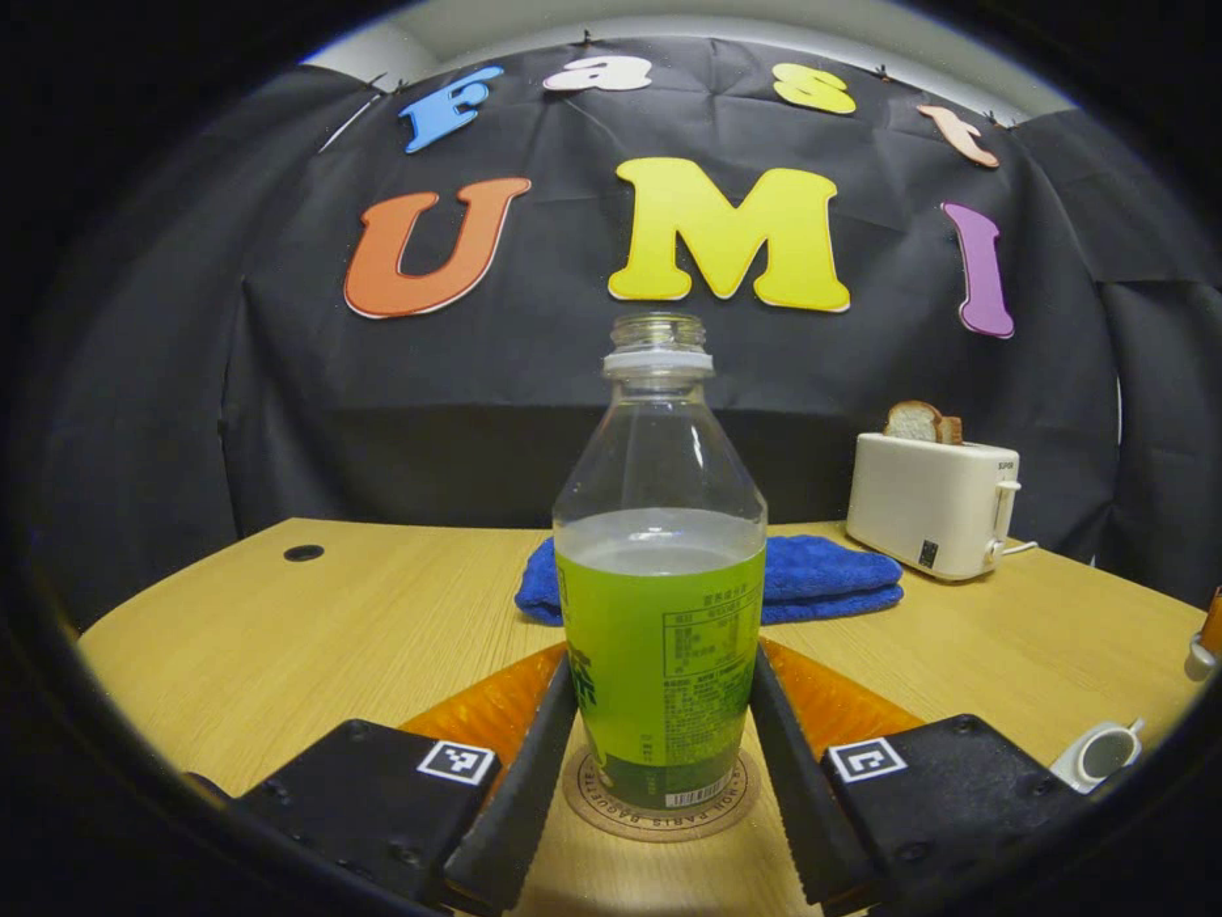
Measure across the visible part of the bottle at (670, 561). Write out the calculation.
Physical span ≈ 5.1 cm
Opposite edges: (557, 561), (764, 561)
Span in pixels = 764 - 557 = 207 px
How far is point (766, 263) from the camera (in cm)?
43.8
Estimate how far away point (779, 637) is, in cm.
27.3
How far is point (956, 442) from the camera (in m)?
0.373
